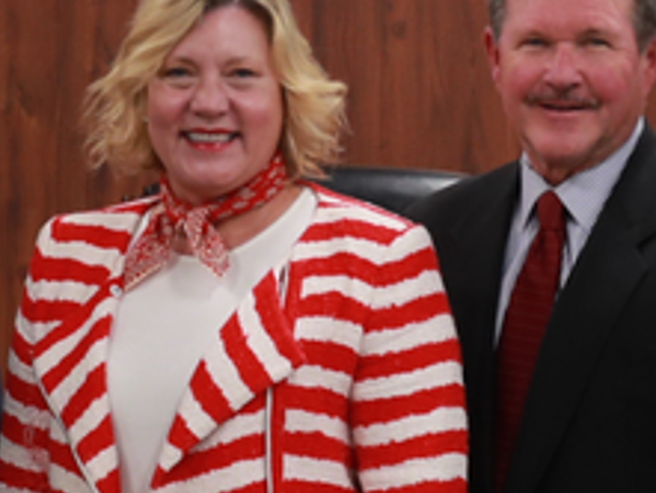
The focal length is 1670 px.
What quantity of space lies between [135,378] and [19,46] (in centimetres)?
300

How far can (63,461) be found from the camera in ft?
6.81

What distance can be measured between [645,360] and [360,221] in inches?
15.8

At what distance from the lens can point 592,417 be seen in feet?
7.10

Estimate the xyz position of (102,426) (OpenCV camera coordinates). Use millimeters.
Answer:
(-272, 217, 2007)

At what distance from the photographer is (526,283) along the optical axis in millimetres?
2262

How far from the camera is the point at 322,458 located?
201cm

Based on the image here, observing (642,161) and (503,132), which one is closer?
(642,161)

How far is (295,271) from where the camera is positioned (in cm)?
204

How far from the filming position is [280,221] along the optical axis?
211cm

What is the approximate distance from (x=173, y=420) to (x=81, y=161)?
3016 mm

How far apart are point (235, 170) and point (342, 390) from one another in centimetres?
30

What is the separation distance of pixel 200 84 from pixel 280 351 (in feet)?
1.12

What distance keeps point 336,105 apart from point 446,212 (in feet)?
1.24

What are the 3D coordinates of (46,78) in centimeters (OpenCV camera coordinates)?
(-83, -50, 489)

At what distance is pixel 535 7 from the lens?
2.24 meters

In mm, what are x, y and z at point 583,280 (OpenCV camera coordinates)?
(324, 43, 2200)

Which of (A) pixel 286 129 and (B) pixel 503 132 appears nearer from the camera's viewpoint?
(A) pixel 286 129

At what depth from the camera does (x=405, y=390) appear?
2005 mm

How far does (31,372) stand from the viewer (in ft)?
7.00
